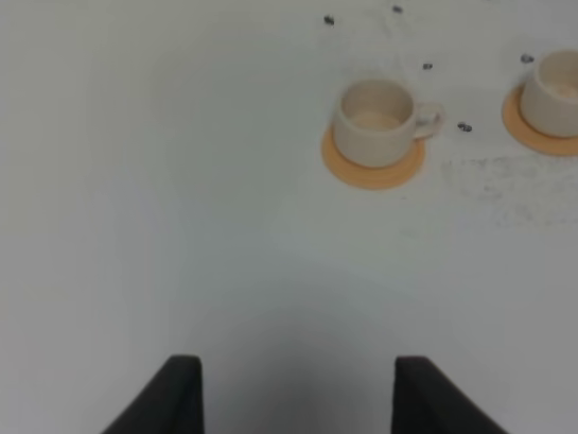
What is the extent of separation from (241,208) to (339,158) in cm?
7.8

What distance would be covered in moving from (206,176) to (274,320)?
12.2cm

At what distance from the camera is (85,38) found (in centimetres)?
53.4

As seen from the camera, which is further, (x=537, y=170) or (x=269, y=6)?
(x=269, y=6)

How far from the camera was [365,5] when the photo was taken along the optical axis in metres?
0.555

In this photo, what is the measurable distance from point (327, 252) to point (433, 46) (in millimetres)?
218

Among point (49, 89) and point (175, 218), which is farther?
point (49, 89)

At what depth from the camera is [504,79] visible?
49.9cm

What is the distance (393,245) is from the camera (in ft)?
1.342

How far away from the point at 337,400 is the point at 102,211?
19.9cm

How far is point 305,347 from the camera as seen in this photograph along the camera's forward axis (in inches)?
14.48

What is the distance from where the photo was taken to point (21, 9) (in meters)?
0.559

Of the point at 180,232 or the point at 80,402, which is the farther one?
the point at 180,232

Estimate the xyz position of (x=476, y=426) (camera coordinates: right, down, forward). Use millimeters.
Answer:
(27, 30, 94)

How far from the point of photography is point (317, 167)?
0.449 m

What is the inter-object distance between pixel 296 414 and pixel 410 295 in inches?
3.94

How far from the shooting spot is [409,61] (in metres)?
0.513

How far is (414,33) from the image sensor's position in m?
0.532

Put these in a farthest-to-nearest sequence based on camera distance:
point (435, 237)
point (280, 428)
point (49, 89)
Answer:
point (49, 89)
point (435, 237)
point (280, 428)

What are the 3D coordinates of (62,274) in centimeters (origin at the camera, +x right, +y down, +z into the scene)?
(-14.1, 3.6, 40.0)

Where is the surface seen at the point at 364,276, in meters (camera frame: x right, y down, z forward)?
(0.046, 0.037, 0.396)

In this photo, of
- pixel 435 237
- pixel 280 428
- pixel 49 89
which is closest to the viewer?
pixel 280 428

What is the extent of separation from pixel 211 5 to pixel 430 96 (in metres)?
0.208
